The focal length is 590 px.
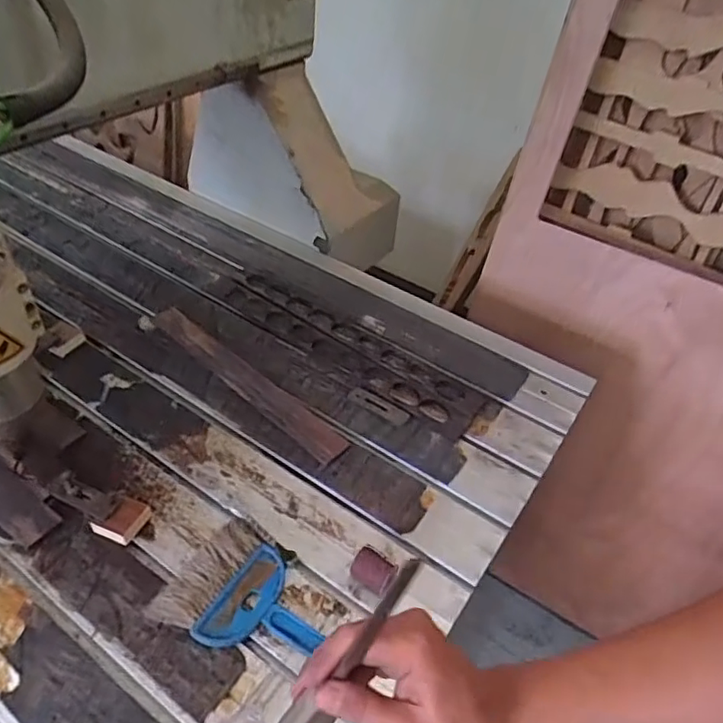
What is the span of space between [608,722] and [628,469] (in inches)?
38.43

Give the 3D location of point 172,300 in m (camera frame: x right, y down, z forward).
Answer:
(-0.330, -0.106, 1.040)

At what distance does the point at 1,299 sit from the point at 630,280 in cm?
100.3

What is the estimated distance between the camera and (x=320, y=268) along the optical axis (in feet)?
3.68

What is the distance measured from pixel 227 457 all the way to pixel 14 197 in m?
0.85

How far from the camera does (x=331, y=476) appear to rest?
79.8cm

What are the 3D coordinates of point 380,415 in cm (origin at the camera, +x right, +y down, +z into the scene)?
(2.8, 8.0, 88.0)

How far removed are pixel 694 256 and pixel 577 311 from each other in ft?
0.91

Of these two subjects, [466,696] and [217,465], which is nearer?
[466,696]

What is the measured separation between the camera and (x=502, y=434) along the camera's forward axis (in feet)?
2.88

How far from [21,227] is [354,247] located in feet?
2.27

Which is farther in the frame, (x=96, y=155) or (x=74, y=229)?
(x=96, y=155)

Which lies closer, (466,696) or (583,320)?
(466,696)

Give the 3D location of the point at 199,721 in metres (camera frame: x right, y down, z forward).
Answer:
(-0.157, 0.349, 0.577)

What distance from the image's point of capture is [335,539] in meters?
0.73

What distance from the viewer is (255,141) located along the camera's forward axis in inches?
43.75

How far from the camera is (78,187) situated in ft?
4.28

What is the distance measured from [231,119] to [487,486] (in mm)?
790

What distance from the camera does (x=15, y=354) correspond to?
2.058 feet

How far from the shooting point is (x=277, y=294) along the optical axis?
106.8cm

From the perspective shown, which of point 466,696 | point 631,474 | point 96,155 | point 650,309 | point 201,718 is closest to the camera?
point 466,696

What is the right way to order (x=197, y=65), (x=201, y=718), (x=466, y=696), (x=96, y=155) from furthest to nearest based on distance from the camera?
(x=96, y=155) → (x=197, y=65) → (x=201, y=718) → (x=466, y=696)

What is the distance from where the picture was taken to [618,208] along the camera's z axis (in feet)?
4.13
